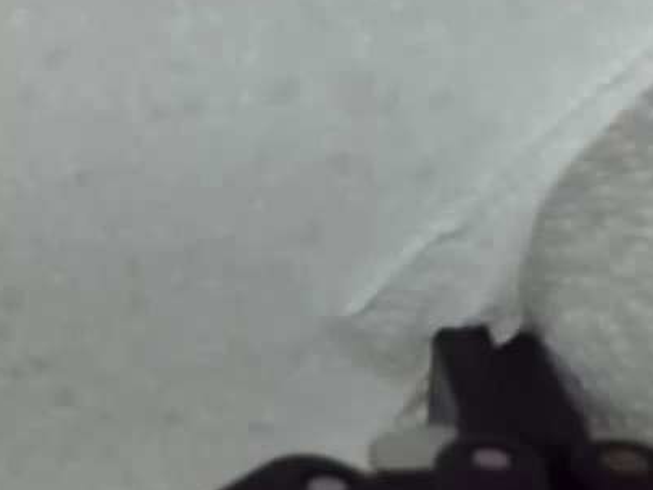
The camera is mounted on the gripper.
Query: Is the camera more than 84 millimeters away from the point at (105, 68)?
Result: Yes
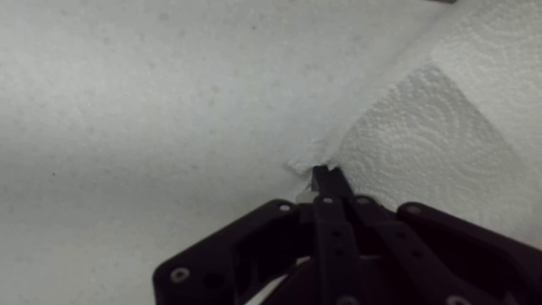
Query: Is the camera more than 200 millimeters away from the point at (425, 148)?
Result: No
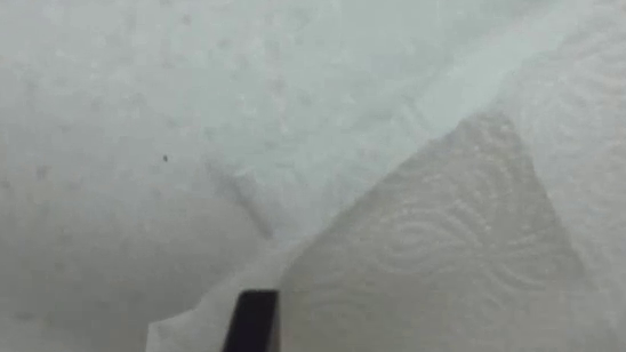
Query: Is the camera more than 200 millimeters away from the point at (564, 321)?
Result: Yes
